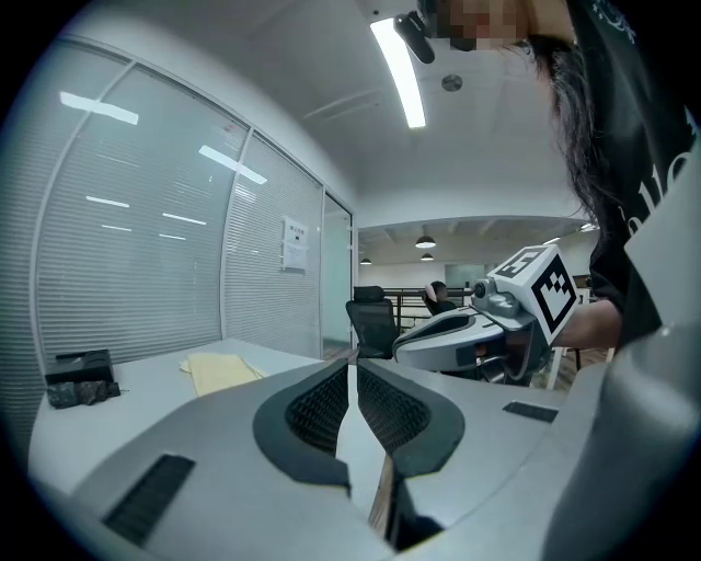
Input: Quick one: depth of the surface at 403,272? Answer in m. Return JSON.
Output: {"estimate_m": 4.24}
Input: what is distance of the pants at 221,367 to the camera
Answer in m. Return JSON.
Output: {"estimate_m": 0.50}
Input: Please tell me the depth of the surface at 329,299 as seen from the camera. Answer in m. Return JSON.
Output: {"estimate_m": 2.04}
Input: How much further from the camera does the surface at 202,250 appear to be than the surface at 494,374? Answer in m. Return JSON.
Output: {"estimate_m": 0.64}
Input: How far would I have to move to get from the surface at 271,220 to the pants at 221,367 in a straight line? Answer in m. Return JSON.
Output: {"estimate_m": 1.12}
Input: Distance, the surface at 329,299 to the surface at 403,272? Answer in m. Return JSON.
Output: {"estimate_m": 2.78}
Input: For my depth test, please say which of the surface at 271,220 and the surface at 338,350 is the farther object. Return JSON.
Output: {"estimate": "surface at 338,350"}
